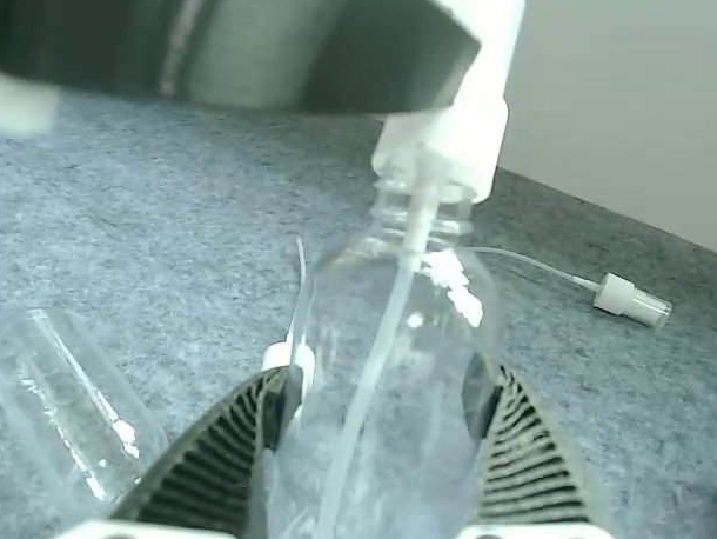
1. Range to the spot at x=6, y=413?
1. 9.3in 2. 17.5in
1
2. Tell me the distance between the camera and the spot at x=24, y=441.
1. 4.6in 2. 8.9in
2
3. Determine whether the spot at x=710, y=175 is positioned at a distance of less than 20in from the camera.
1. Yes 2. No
1
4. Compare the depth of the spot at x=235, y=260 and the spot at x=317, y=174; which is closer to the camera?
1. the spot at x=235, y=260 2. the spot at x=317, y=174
1
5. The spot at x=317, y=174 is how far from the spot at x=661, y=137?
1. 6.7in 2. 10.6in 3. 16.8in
2
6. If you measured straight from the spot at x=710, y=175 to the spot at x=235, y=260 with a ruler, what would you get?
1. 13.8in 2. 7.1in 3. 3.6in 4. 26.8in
1
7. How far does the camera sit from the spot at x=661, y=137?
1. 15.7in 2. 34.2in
1
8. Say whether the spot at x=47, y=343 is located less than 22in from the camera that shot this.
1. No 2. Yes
2
